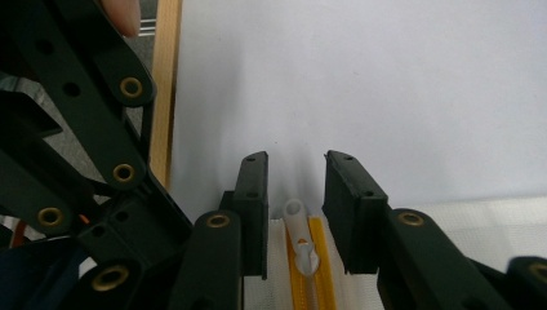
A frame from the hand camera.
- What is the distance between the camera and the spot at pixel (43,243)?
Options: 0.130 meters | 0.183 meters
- 0.183 meters
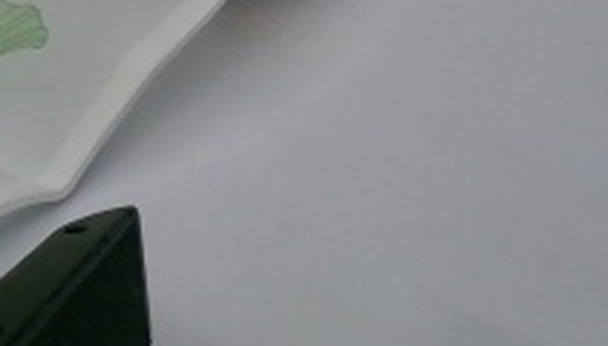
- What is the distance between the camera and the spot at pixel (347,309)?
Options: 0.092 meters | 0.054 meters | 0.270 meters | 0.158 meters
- 0.158 meters
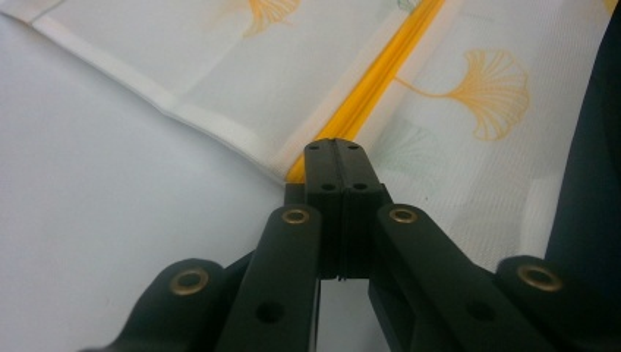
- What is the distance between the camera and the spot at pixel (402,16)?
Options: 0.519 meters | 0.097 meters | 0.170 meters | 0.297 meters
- 0.170 meters
